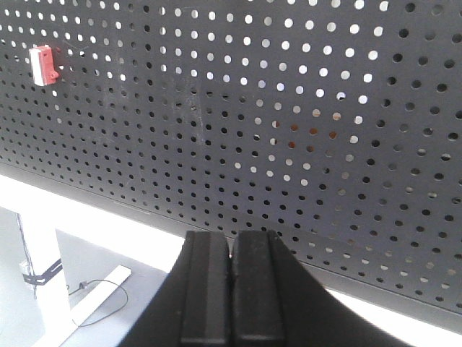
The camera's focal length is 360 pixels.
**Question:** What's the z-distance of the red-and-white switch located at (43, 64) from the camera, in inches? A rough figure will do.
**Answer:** 14 in.

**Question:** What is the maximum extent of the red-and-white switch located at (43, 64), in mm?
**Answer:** 38 mm.

